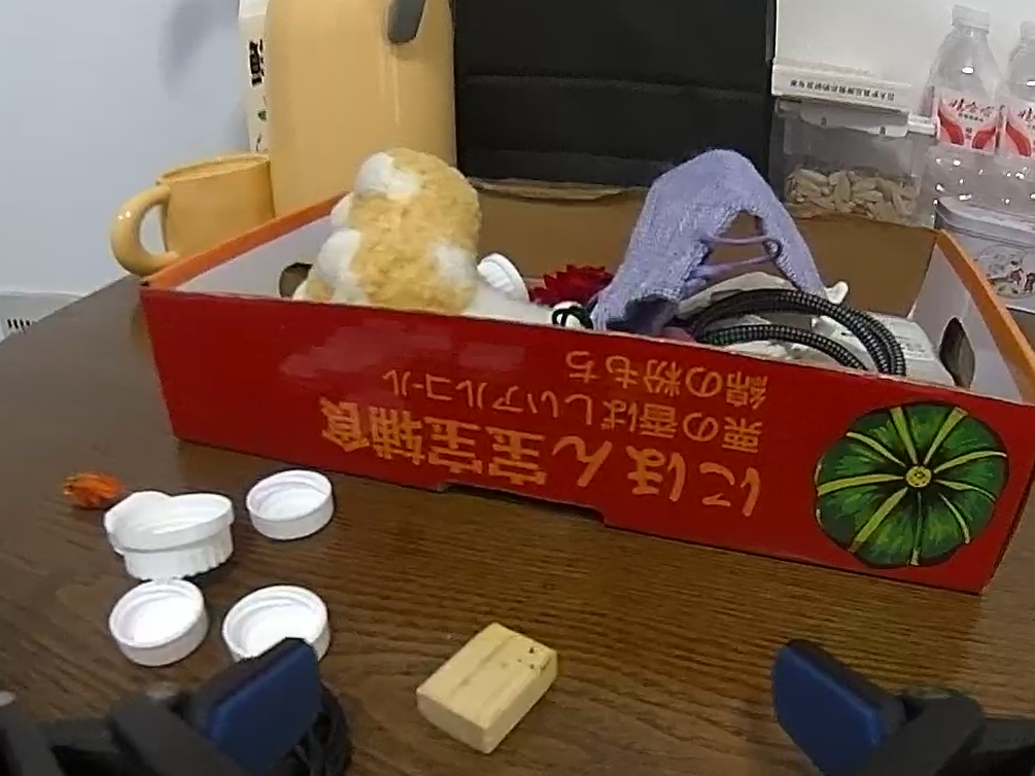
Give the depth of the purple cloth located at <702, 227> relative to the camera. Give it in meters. Around 0.221 m
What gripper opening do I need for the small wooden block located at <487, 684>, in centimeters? Around 3.3 cm
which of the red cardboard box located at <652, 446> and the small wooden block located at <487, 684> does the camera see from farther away The red cardboard box
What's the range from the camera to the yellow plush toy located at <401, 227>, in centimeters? Around 25.6 cm
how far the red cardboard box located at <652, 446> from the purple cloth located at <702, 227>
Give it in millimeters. Around 69 mm
